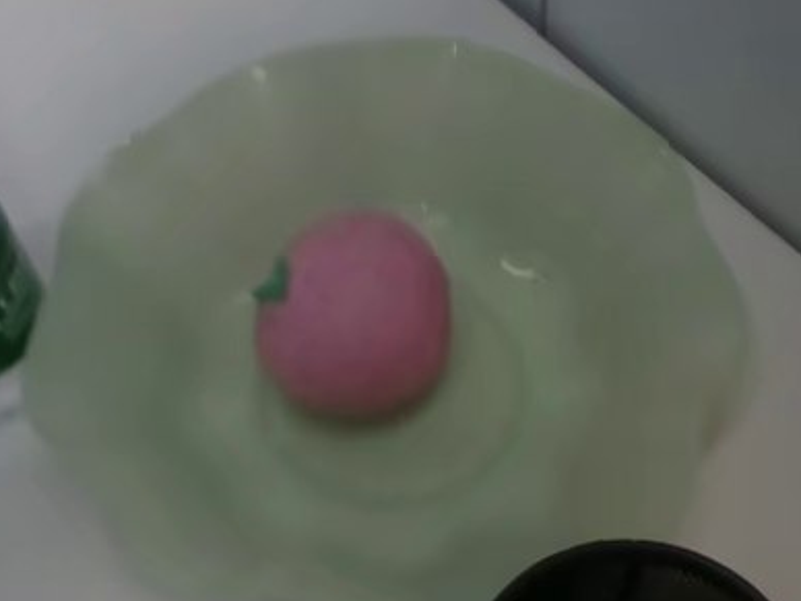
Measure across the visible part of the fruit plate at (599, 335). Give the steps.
Actual size ~ 21.2 cm
Opposite edges: (59, 247), (714, 427)
Apparent size = sqrt((714 - 59)**2 + (427 - 247)**2) = 679 px
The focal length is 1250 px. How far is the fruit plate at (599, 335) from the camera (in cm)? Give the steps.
Depth = focal length * actual size / apparent size = 1250 * 21.2 / 679 = 39.0 cm
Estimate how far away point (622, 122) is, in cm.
41.6
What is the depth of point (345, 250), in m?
0.39
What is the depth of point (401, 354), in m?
0.39
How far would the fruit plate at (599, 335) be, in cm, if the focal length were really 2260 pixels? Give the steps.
Depth = focal length * actual size / apparent size = 2260 * 21.2 / 679 = 70.6 cm
